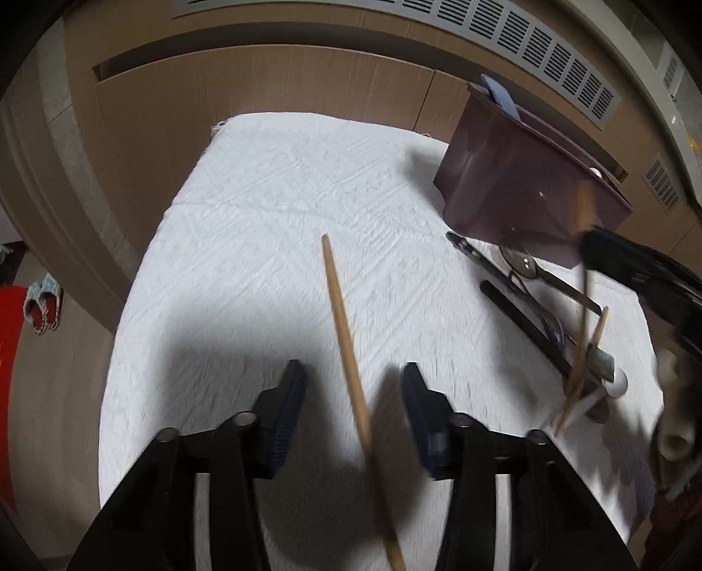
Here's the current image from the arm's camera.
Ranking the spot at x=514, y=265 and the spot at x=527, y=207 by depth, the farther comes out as the spot at x=514, y=265.
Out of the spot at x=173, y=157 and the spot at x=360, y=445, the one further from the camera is the spot at x=173, y=157.
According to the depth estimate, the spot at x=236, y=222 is 161 mm from the camera.
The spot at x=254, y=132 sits 222 mm from the camera.
